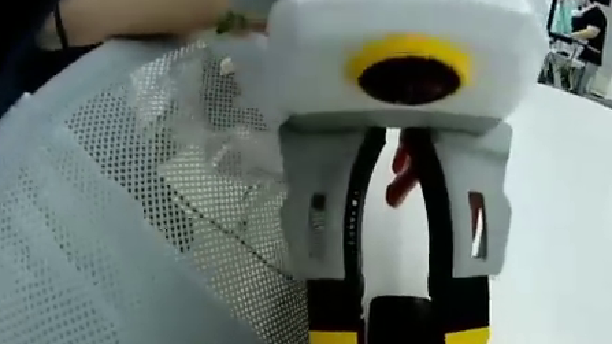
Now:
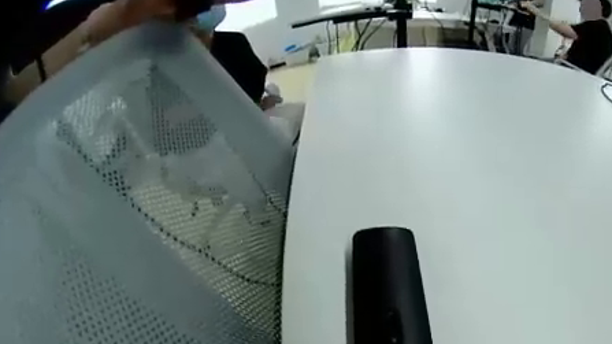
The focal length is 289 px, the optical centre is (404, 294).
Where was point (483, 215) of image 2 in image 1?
[525, 279]
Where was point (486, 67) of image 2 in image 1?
[552, 105]
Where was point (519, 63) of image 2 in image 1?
[583, 105]
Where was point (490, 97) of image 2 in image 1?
[551, 140]
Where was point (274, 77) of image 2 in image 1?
hidden
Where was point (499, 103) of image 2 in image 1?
[558, 148]
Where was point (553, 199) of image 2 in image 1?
[596, 270]
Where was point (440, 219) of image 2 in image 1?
hidden
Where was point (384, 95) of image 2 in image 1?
hidden
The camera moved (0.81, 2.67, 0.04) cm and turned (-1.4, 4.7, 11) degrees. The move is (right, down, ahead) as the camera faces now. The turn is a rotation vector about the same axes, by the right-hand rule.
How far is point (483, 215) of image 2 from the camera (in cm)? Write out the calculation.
Same point in image 1: (525, 279)
Lens distortion: too large to triangulate
Depth: about 19.5 cm
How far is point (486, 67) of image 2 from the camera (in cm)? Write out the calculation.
Same point in image 1: (552, 105)
Lens distortion: too large to triangulate
Depth: about 43.0 cm
